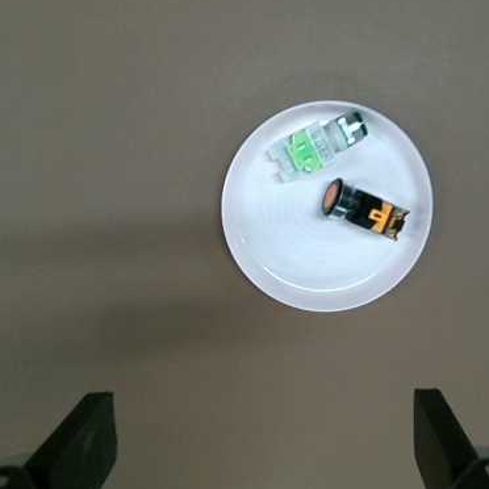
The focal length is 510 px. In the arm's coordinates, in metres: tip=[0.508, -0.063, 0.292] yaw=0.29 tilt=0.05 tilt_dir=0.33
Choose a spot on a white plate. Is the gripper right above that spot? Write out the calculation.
White plate: pixel (281, 226)
Spot straight below the gripper: (265, 244)
Offset right in the picture ≈ 0.015 m
Offset up in the picture ≈ 0.015 m
Picture right, in the arm's axes = (cos(yaw), sin(yaw)) = (cos(0.29), sin(0.29)) = (0.958, 0.286)
Picture up, in the arm's axes = (-sin(yaw), cos(yaw)) = (-0.286, 0.958)
Move = offset right × picture right + offset up × picture up = 0.015 × (0.958, 0.286) + 0.015 × (-0.286, 0.958) = (0.010, 0.019) m
Target = tip + move = (0.508, -0.063) + (0.010, 0.019) = (0.518, -0.044) m
Distance to move = √(0.010² + 0.019²) = 0.021 m
Lined up (within 0.02 m)? 0.021 ≥ 0.02, so no
